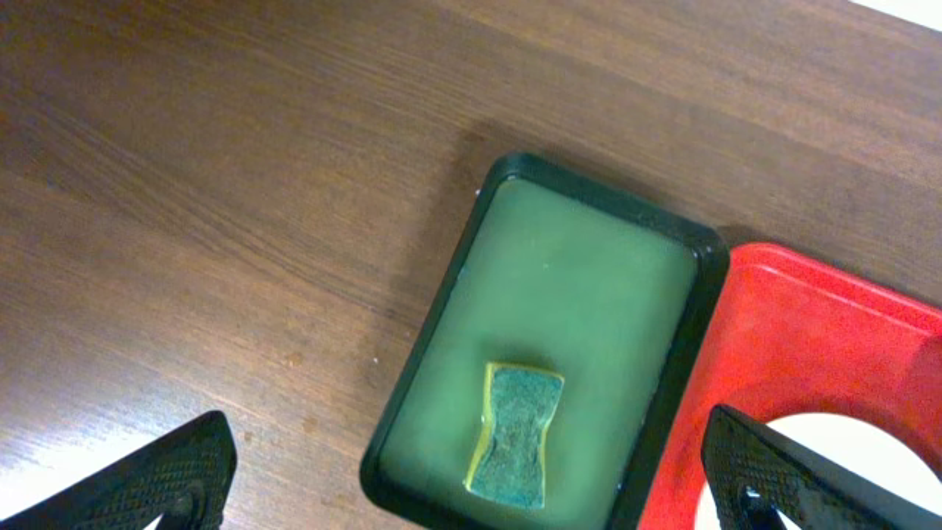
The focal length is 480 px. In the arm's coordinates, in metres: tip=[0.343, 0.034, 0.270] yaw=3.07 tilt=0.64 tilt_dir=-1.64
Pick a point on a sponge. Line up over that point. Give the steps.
Sponge: pixel (505, 479)
Going straight down, the gripper lands at: (469, 377)
Offset right in the picture ~ 0.026 m
Offset up in the picture ~ -0.067 m
Picture right, in the arm's axes = (cos(yaw), sin(yaw)) = (cos(3.07), sin(3.07)) = (-0.997, 0.072)
Picture up, in the arm's axes = (-sin(yaw), cos(yaw)) = (-0.072, -0.997)
Move = offset right * picture right + offset up * picture up = 0.026 * (-0.997, 0.072) + (-0.067) * (-0.072, -0.997) = (-0.021, 0.069) m
Goal = tip + move = (0.343, 0.034) + (-0.021, 0.069) = (0.322, 0.103) m
Distance to move = sqrt((-0.021)**2 + 0.069**2) = 0.072 m
Lined up before the move (within 0.02 m)? 0.072 >= 0.02, so no
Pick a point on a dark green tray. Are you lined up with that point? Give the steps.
Dark green tray: pixel (518, 167)
Going straight down, the gripper lands at: (469, 377)
Offset right in the picture ~ 0.037 m
Offset up in the picture ~ 0.163 m
Picture right, in the arm's axes = (cos(yaw), sin(yaw)) = (cos(3.07), sin(3.07)) = (-0.997, 0.072)
Picture up, in the arm's axes = (-sin(yaw), cos(yaw)) = (-0.072, -0.997)
Move = offset right * picture right + offset up * picture up = 0.037 * (-0.997, 0.072) + 0.163 * (-0.072, -0.997) = (-0.049, -0.160) m
Goal = tip + move = (0.343, 0.034) + (-0.049, -0.160) = (0.294, -0.126) m
Distance to move = sqrt((-0.049)**2 + (-0.160)**2) = 0.167 m
Lined up (within 0.02 m)? 0.167 >= 0.02, so no
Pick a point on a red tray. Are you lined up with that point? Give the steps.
Red tray: pixel (822, 345)
Going straight down, the gripper lands at: (469, 377)
Offset right in the picture ~ 0.278 m
Offset up in the picture ~ 0.026 m
Picture right, in the arm's axes = (cos(yaw), sin(yaw)) = (cos(3.07), sin(3.07)) = (-0.997, 0.072)
Picture up, in the arm's axes = (-sin(yaw), cos(yaw)) = (-0.072, -0.997)
Move = offset right * picture right + offset up * picture up = 0.278 * (-0.997, 0.072) + 0.026 * (-0.072, -0.997) = (-0.279, -0.006) m
Goal = tip + move = (0.343, 0.034) + (-0.279, -0.006) = (0.064, 0.028) m
Distance to move = sqrt((-0.279)**2 + (-0.006)**2) = 0.279 m
Lined up (within 0.02 m)? 0.279 >= 0.02, so no
